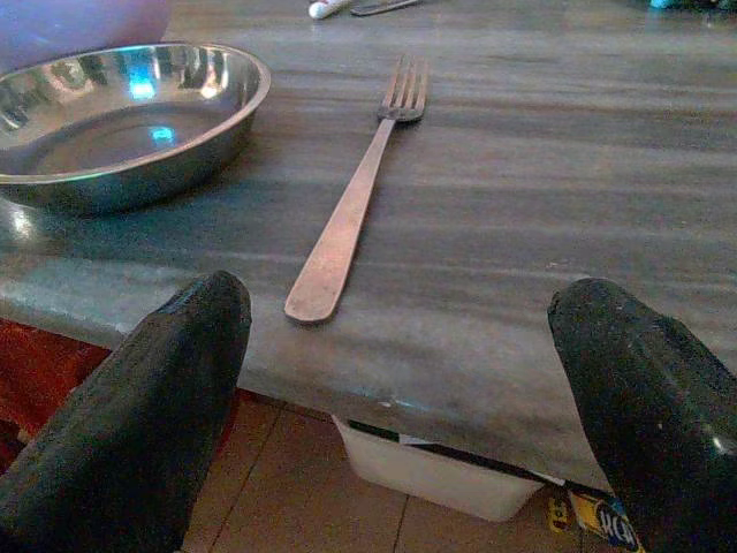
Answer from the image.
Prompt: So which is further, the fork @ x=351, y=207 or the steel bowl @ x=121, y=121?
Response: steel bowl

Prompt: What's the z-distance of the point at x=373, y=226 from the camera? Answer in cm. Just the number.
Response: 17.0

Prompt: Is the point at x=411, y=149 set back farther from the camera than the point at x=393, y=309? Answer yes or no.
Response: Yes

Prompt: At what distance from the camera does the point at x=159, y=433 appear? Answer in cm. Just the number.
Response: 6.3

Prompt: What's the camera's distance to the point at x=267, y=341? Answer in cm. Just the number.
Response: 13.8

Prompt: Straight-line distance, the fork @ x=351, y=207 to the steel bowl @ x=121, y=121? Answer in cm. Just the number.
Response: 14.9

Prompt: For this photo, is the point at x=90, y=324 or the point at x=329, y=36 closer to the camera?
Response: point at x=90, y=324

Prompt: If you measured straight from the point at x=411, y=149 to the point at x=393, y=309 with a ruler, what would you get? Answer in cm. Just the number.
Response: 9.7

